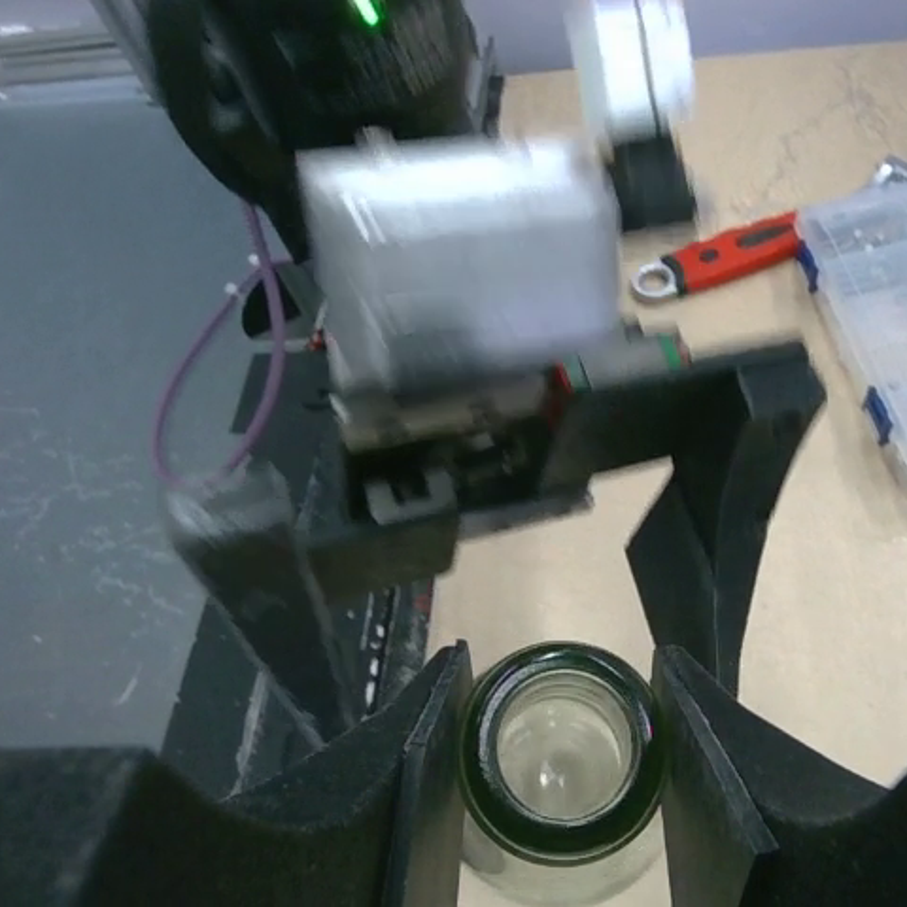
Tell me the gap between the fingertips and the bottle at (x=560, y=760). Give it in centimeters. 3.0 cm
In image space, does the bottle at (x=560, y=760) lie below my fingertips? yes
